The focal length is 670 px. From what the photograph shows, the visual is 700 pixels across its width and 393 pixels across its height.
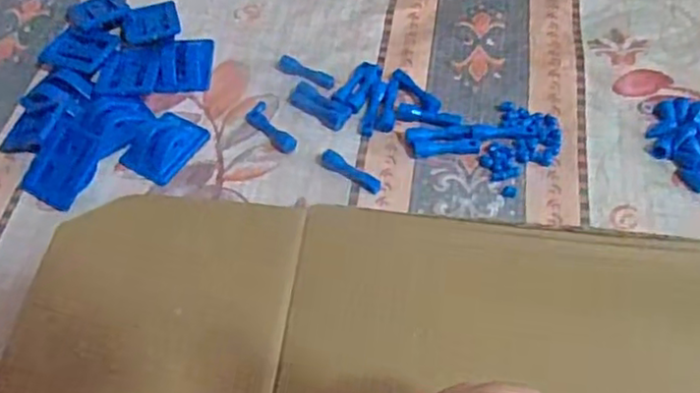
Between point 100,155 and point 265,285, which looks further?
point 100,155

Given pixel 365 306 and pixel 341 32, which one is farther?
pixel 341 32

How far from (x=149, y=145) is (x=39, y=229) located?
0.075 m

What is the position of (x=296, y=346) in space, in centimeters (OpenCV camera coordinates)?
(-2.5, 7.1, 31.6)

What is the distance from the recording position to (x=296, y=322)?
12.71 inches

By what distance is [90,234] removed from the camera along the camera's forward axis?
351mm

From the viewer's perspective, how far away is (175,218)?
1.182ft

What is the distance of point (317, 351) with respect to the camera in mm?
315

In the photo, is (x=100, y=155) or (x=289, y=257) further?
(x=100, y=155)

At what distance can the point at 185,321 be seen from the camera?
321 mm

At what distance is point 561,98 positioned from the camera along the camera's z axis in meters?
0.402

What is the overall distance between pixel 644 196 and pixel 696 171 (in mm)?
34

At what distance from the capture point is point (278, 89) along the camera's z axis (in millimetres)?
416

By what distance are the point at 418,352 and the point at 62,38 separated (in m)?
0.310

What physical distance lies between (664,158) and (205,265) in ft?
0.843

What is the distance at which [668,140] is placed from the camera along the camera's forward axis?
14.91 inches

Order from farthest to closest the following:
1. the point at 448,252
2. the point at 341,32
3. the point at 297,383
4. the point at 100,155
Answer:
the point at 341,32 > the point at 100,155 > the point at 448,252 > the point at 297,383

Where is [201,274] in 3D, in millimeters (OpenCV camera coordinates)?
(-75, 39, 337)

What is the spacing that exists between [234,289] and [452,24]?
232 millimetres

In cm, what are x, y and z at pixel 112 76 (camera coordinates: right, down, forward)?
(-14.6, -7.4, 41.2)

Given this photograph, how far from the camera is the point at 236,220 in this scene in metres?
0.358

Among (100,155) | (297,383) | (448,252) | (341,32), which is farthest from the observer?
(341,32)

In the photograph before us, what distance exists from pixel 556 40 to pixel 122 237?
11.48 inches
